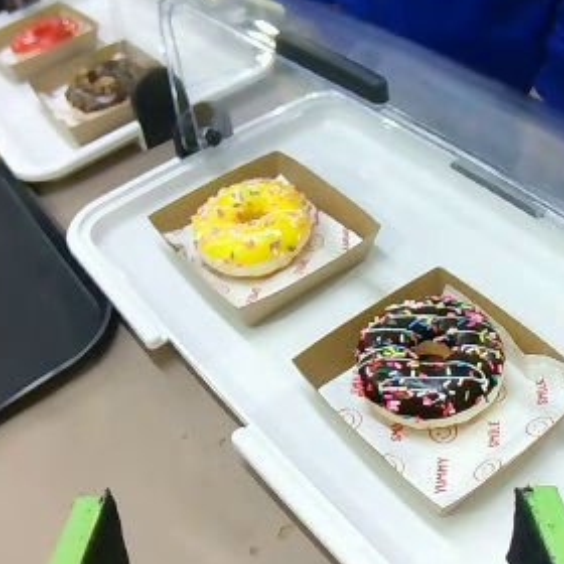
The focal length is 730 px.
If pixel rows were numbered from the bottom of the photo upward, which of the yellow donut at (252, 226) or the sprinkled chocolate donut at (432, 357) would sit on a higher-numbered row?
the yellow donut

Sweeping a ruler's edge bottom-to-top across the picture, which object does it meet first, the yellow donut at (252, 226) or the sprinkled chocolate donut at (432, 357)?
the sprinkled chocolate donut

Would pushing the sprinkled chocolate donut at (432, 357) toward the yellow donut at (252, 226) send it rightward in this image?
no

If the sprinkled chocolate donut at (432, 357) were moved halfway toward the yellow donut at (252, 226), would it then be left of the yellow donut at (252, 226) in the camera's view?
no

